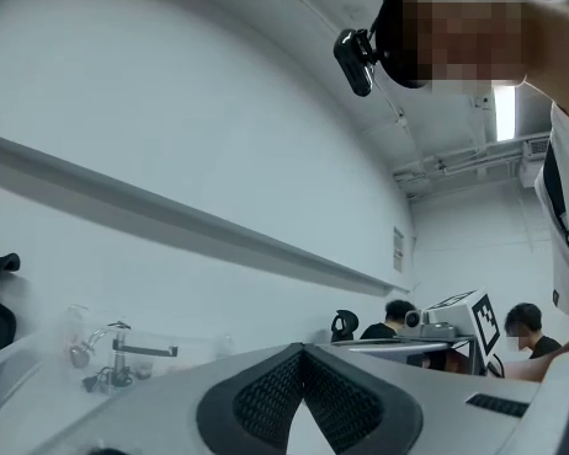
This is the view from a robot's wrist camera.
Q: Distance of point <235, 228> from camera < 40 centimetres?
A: No
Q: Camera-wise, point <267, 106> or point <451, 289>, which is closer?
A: Point <267, 106>
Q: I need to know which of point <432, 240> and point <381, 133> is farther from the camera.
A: Point <432, 240>
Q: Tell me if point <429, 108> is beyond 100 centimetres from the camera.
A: Yes
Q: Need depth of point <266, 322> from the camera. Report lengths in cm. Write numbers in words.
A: One hundred centimetres
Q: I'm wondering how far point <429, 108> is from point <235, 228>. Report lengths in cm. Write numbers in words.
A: Two hundred thirty-six centimetres
